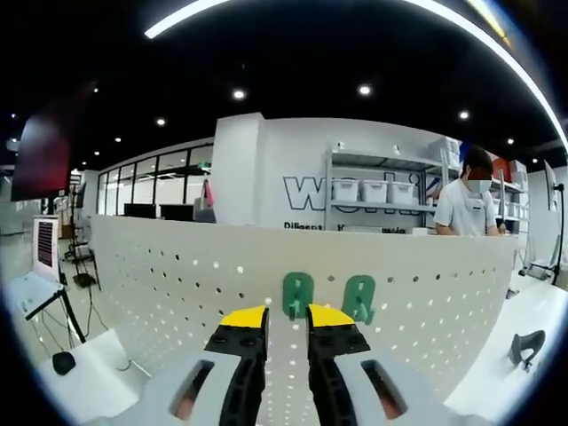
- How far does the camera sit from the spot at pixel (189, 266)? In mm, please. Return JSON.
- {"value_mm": 169}
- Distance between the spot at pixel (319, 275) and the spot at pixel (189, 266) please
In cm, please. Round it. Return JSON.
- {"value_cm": 13}
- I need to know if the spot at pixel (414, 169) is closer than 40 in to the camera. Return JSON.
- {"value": false}
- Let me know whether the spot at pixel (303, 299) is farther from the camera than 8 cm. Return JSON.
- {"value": true}
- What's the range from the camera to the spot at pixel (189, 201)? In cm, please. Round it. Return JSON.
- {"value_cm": 339}
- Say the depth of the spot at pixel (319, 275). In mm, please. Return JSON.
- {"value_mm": 145}
